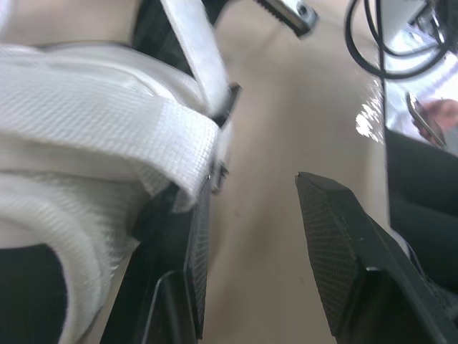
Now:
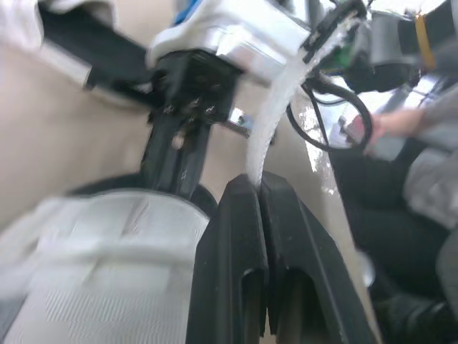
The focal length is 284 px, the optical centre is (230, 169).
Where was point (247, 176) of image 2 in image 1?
moved
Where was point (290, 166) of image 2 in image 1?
[337, 106]
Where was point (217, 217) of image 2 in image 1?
on the gripper
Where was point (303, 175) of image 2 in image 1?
[349, 118]
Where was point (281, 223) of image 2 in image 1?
on the gripper
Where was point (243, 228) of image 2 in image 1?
on the gripper
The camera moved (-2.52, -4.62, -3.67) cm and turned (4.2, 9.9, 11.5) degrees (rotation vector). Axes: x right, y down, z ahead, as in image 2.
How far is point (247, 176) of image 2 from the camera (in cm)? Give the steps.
Match in image 1: it moved, so can't triangulate
Depth ≈ 8.1 cm
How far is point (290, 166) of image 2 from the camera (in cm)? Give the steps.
Match in image 1: (337, 106)
Lens distortion: small
With the camera's turn undone = (337, 106) rotated by (-4.2, -9.9, -11.5) degrees = (271, 116)
Shift in y = 116 - 166 = -50 px
Pixels from centre = 116 - 169 = -53 px
Depth = (focal length · move down - pixels from centre · move ahead) / shift = (284 · (-4.62) - (-53) · (-3.67)) / (-50) = (-1312.08 - 194.51) / (-50) = -1506.59 / (-50) = 30.1 cm
